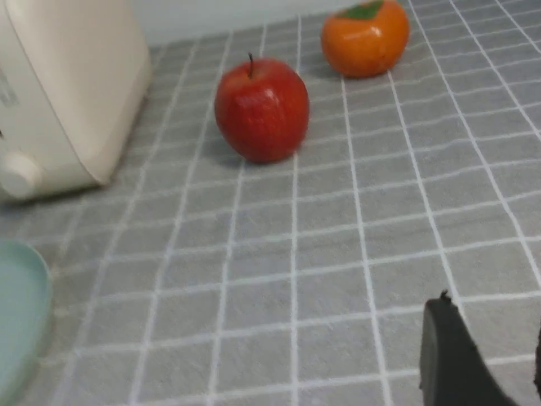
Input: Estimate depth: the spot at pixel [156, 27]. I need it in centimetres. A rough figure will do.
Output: 74 centimeters
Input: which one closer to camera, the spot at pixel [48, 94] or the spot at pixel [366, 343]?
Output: The spot at pixel [366, 343]
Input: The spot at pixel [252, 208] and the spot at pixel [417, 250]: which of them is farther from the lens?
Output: The spot at pixel [252, 208]
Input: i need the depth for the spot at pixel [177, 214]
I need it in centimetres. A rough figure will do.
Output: 42 centimeters
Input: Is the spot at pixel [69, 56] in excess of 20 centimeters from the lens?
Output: Yes
